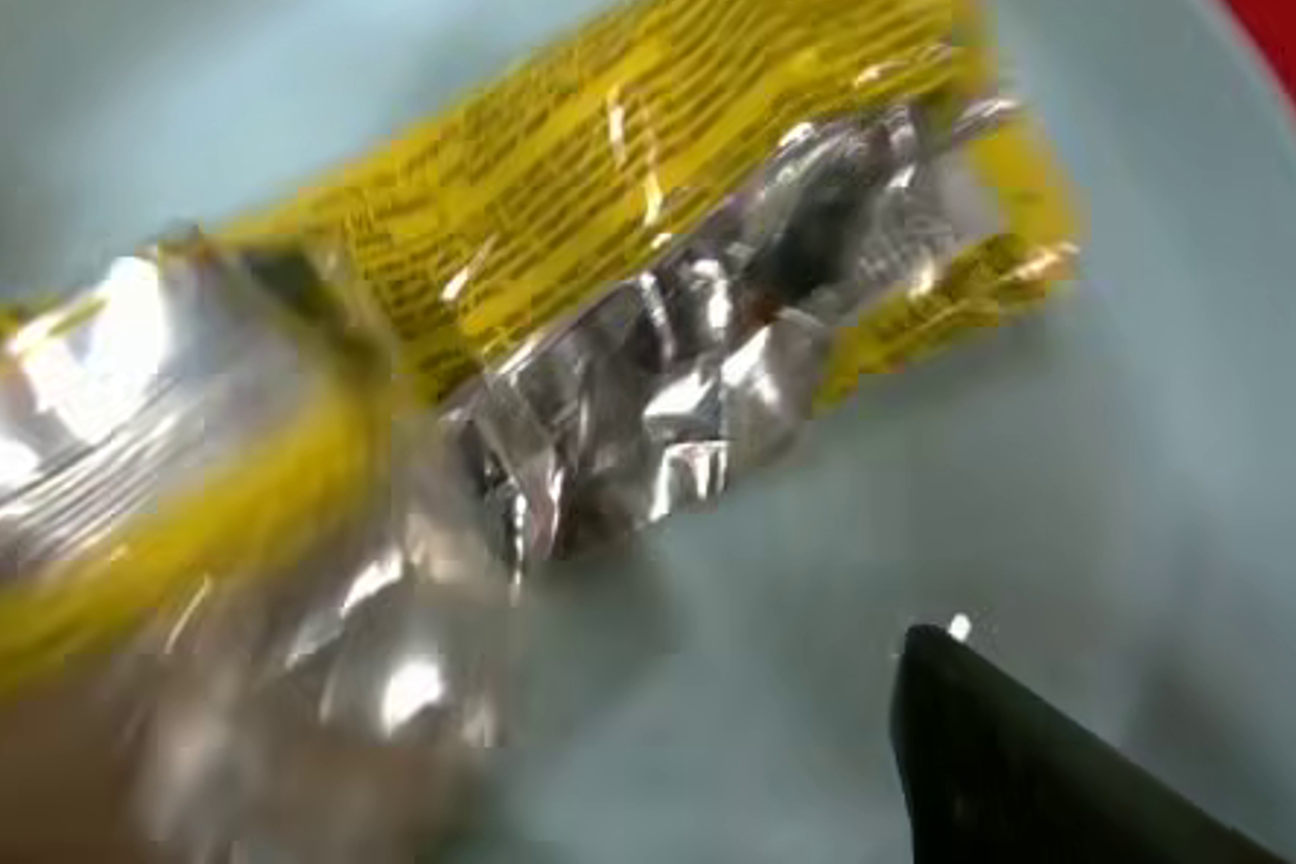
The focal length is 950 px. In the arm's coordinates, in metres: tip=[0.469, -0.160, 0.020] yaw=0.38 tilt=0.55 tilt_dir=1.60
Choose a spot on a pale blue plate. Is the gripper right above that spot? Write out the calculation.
Pale blue plate: at (1163, 340)
Going straight down, the gripper lands at: (537, 627)
Offset right in the image ≈ 0.086 m
Offset up in the image ≈ 0.037 m
Image right, in the arm's axes = (cos(yaw), sin(yaw)) = (cos(0.38), sin(0.38)) = (0.929, 0.371)
Image up, in the arm's axes = (-sin(yaw), cos(yaw)) = (-0.371, 0.929)
Move = offset right × image right + offset up × image up = 0.086 × (0.929, 0.371) + 0.037 × (-0.371, 0.929) = (0.066, 0.066) m
Target = tip + move = (0.469, -0.160) + (0.066, 0.066) = (0.535, -0.094) m
Length of the move = √(0.066² + 0.066²) = 0.093 m
Lined up (within 0.02 m)? 0.093 ≥ 0.02, so no
